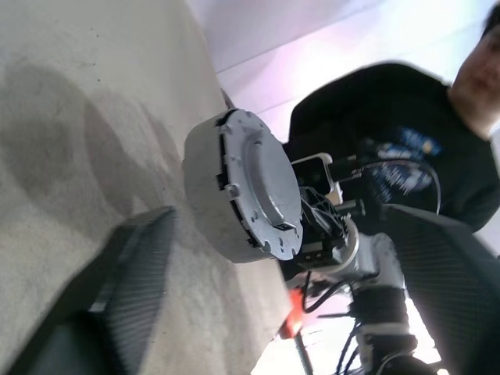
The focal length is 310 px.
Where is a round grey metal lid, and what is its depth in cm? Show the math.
Pixel: (262, 187)
Opposite edges: (232, 113), (290, 258)
Size in the image = √((290 - 232)² + (258 - 113)²) = 156 px
Physical size ≈ 8.3 cm
Depth = focal length · physical size / size in the image = 310 · 8.3 / 156 = 16.5 cm
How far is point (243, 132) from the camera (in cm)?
16.7
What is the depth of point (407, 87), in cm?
86.7
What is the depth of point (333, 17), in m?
1.000
